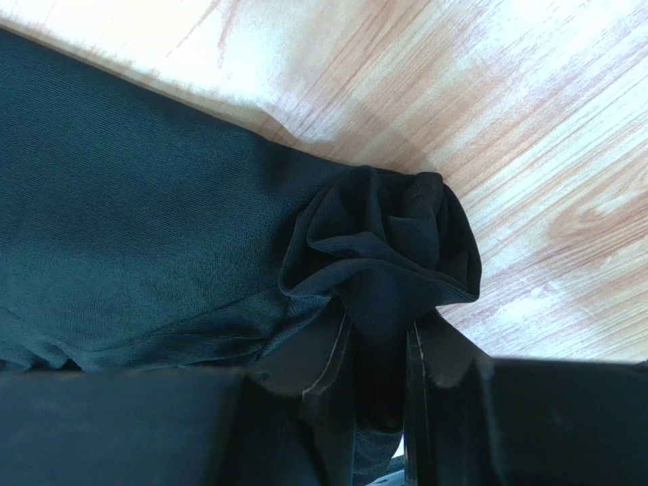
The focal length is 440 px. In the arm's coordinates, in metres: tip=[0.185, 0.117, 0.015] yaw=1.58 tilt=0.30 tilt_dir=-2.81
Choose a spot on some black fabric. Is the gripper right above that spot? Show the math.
Black fabric: pixel (142, 260)
Going straight down, the gripper lands at: (376, 291)
Gap right in the picture ~ -0.081 m
Gap up in the picture ~ 0.010 m
Picture right, in the arm's axes = (cos(yaw), sin(yaw)) = (cos(1.58), sin(1.58)) = (-0.009, 1.000)
Picture up, in the arm's axes = (-sin(yaw), cos(yaw)) = (-1.000, -0.009)
Move = gap right * picture right + gap up * picture up = -0.081 * (-0.009, 1.000) + 0.010 * (-1.000, -0.009) = (-0.009, -0.081) m
Goal = tip + move = (0.185, 0.117) + (-0.009, -0.081) = (0.176, 0.036) m
Distance to move = sqrt((-0.009)**2 + (-0.081)**2) = 0.081 m
Lined up (within 0.02 m)? 0.081 >= 0.02, so no
